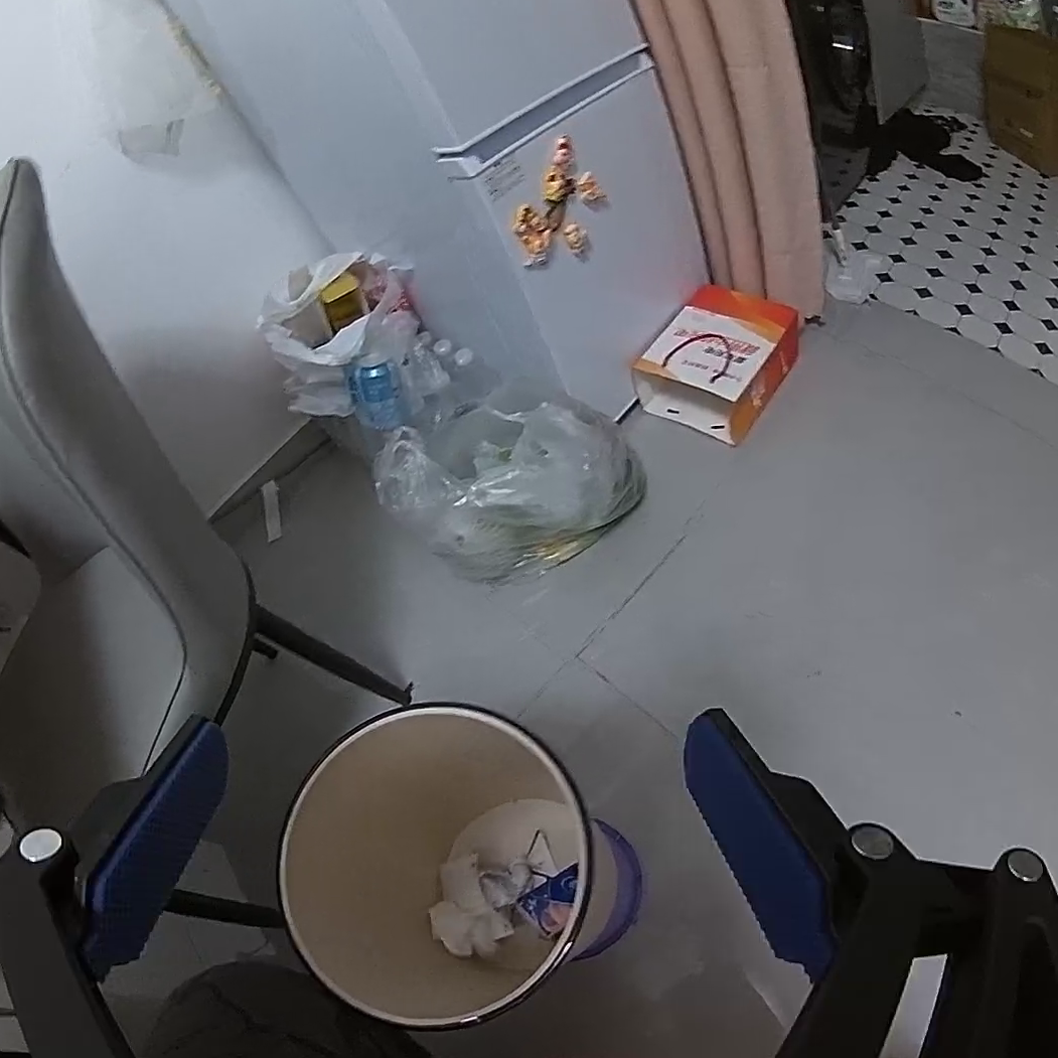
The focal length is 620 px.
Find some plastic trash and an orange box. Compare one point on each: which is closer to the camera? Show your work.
Plastic trash: at (522, 478), depth ≈ 83.6 cm
Orange box: at (730, 346), depth ≈ 93.5 cm
Depths: 83.6 < 93.5
Closer: plastic trash
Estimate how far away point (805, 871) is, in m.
0.06
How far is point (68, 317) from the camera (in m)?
0.43
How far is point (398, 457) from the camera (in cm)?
91.7
